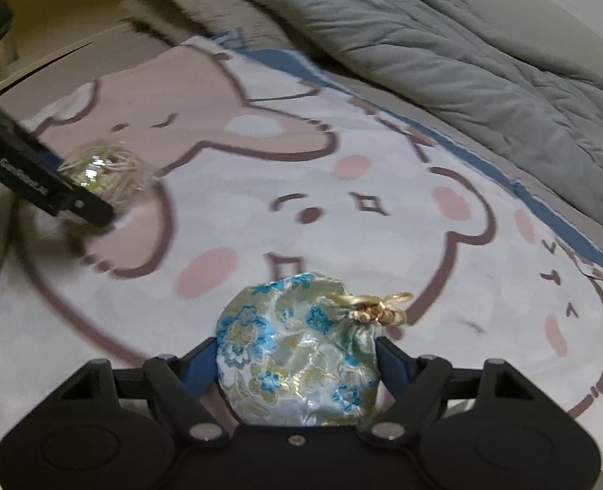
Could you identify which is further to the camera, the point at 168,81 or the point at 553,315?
the point at 168,81

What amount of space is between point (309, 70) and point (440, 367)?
0.460 metres

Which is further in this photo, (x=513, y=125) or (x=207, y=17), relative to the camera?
(x=207, y=17)

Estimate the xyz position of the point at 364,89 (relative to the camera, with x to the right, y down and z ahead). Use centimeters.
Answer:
(10.9, -27.4, 49.2)

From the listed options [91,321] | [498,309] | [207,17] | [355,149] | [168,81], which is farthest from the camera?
[207,17]

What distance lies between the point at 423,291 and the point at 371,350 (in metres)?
0.112

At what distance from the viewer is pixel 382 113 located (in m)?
0.361

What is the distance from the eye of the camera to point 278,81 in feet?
1.272

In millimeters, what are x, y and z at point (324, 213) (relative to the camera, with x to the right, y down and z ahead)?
(19, -26, 248)

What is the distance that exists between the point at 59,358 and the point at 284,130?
0.970 feet

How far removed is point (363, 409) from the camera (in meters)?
0.115

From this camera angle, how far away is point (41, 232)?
0.655ft

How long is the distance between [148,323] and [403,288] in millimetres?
175

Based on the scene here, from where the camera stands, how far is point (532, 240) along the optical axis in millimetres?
278

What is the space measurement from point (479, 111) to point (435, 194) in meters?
0.286

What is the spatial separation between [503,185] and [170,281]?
362 mm

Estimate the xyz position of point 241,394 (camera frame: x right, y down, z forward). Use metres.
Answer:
(-0.025, 0.061, 0.116)

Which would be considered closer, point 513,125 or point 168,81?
point 168,81

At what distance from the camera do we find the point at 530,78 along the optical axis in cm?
51.0

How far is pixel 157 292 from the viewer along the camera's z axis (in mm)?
186

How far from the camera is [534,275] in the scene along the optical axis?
0.249 metres

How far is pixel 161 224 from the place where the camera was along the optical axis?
0.224m

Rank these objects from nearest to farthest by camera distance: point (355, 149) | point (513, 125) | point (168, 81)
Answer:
point (355, 149) → point (168, 81) → point (513, 125)
